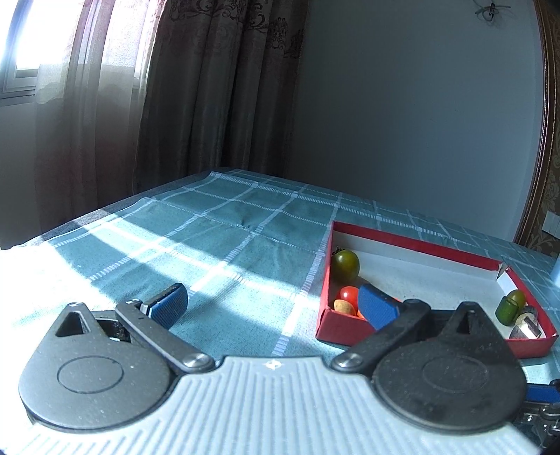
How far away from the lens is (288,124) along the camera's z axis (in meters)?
1.274

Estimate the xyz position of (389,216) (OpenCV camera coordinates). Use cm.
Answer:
(25.4, -1.4, 53.6)

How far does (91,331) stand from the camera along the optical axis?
0.217 feet

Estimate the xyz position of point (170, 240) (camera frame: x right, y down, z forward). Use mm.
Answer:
(-125, 21, 298)

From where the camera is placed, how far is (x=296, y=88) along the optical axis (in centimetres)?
122.2

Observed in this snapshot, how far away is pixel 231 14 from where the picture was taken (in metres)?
0.656

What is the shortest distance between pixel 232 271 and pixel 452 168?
3.693 feet

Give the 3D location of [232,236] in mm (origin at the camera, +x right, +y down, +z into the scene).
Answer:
(-52, 18, 330)

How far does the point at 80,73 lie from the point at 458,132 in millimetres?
1398

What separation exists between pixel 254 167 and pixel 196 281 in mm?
1030

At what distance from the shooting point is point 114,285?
0.200 metres

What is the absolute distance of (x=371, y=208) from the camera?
0.568 m

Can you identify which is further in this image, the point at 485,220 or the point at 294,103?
the point at 294,103

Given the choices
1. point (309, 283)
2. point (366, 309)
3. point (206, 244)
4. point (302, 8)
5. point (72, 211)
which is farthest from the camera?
point (302, 8)

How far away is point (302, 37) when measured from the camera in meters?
1.106

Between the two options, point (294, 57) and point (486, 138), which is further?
point (294, 57)

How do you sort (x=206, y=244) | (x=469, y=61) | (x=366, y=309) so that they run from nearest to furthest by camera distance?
(x=366, y=309), (x=206, y=244), (x=469, y=61)

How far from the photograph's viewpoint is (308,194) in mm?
539

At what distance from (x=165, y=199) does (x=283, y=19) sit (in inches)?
42.77

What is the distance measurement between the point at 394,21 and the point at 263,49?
691 mm

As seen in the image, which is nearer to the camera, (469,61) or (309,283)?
(309,283)

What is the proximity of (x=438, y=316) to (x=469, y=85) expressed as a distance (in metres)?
1.265

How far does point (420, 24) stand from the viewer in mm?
823
